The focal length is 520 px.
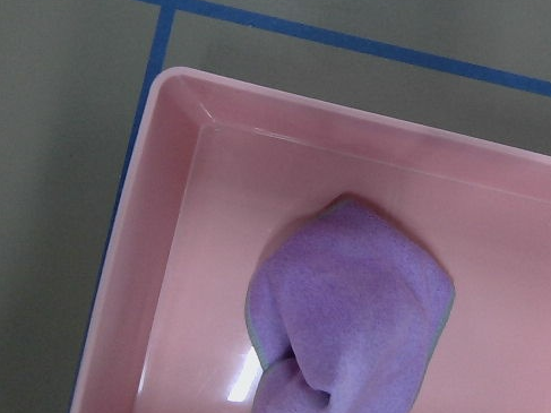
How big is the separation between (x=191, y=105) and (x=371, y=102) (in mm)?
126

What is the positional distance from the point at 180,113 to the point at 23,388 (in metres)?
0.215

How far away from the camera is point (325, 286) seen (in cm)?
29.6

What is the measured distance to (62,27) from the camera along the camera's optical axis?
0.356 meters

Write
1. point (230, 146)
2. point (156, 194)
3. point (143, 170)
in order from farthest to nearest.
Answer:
point (230, 146)
point (156, 194)
point (143, 170)

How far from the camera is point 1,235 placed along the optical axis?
359 mm

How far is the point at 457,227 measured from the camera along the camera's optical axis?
1.166ft

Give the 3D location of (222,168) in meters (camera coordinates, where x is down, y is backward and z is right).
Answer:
(-0.026, -0.353, -0.036)

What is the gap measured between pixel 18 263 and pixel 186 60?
0.175 meters

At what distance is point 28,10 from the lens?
355 millimetres

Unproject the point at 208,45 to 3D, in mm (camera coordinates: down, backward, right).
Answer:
(-110, -356, -46)

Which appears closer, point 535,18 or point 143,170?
point 143,170

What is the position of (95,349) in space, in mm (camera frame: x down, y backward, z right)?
(69, -262, -87)

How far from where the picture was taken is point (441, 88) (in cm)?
35.6

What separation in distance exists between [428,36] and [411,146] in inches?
4.38

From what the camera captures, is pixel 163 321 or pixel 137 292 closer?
pixel 137 292

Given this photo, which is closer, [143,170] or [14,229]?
[143,170]

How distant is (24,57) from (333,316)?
265 millimetres

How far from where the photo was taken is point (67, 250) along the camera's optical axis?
0.359 m

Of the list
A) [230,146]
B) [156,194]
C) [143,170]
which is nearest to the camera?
[143,170]

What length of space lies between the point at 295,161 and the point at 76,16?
0.177 meters

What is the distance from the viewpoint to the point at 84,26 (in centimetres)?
35.6

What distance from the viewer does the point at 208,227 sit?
1.162 feet
